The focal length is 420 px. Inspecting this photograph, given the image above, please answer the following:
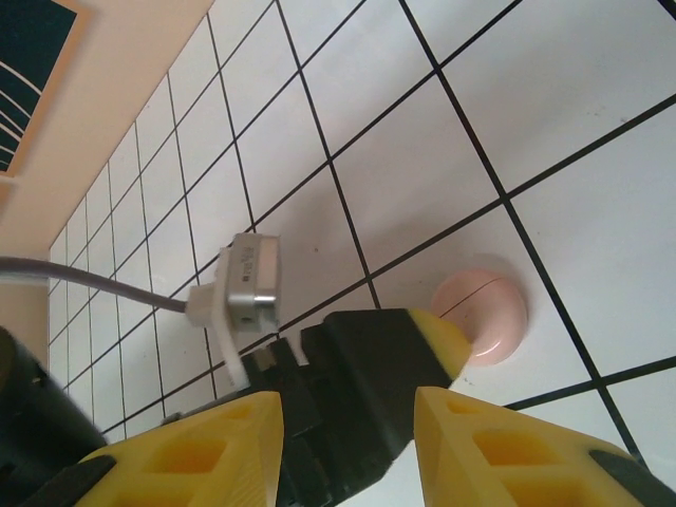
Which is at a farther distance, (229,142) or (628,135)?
(229,142)

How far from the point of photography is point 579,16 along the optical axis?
0.211 metres

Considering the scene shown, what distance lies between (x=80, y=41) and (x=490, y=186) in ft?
1.675

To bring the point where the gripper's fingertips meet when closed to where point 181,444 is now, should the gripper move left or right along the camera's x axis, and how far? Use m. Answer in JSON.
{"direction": "left", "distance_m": 0.029}

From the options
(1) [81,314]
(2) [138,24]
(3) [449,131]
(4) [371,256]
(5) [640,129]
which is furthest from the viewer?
(1) [81,314]

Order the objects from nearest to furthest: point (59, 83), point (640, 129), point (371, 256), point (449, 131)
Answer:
point (640, 129) < point (449, 131) < point (371, 256) < point (59, 83)

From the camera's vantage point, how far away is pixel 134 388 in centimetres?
49.2

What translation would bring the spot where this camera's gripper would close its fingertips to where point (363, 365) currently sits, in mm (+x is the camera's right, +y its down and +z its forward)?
(8, 8, 69)

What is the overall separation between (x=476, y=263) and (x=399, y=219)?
61 mm

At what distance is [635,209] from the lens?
18.4cm

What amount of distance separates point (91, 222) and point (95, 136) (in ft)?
0.468

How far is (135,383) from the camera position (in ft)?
1.613

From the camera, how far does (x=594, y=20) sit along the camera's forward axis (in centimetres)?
20.6

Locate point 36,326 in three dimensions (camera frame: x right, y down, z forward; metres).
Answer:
(-0.594, 0.136, 0.813)

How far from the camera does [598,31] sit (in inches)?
8.02

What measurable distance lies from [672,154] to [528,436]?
6.84 inches

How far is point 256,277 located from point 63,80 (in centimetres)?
51.0

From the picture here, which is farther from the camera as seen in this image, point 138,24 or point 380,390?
point 138,24

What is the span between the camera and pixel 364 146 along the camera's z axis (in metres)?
0.297

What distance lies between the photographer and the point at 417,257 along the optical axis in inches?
10.10

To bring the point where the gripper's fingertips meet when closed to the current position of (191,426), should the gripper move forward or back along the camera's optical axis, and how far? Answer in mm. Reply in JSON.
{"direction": "back", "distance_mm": 20}

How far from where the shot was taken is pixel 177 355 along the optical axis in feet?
1.426

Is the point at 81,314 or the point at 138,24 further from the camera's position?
the point at 81,314

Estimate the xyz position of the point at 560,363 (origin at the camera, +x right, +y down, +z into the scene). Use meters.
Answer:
(0.105, 0.050, 0.196)

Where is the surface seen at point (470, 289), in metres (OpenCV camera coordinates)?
(0.067, 0.016, 0.209)

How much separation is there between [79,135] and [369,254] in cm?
54.0

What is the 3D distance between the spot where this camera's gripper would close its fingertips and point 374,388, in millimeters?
68
